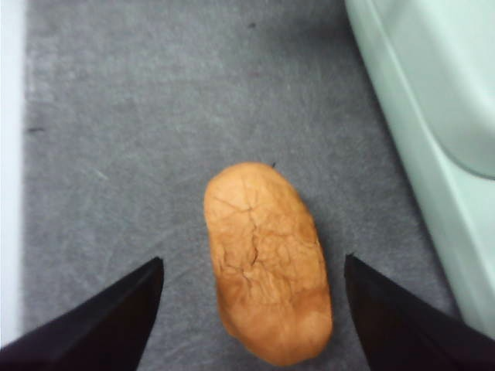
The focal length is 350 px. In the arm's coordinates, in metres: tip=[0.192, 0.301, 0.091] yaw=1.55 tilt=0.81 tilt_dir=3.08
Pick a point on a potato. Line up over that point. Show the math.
Potato: at (264, 262)
Going straight down, the gripper lands at: (253, 277)
Offset right in the picture ≈ 0.005 m
Offset up in the picture ≈ 0.006 m
Picture right, in the arm's axes = (cos(yaw), sin(yaw)) = (cos(1.55), sin(1.55)) = (0.021, 1.000)
Picture up, in the arm's axes = (-sin(yaw), cos(yaw)) = (-1.000, 0.021)
Move = offset right * picture right + offset up * picture up = 0.005 * (0.021, 1.000) + 0.006 * (-1.000, 0.021) = (-0.006, 0.005) m
Goal = tip + move = (0.192, 0.301) + (-0.006, 0.005) = (0.186, 0.306) m
Distance to move = sqrt((-0.006)^2 + 0.005^2) = 0.008 m
Already lined up (within 0.02 m)? 0.008 < 0.02, so yes
